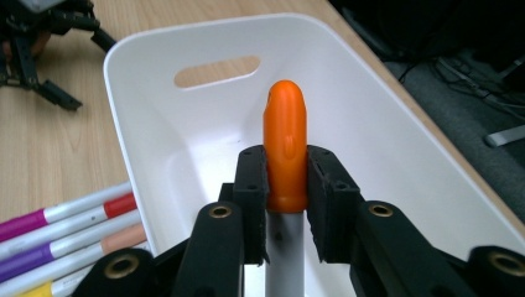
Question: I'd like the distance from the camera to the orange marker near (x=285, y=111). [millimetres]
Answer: 105 millimeters.

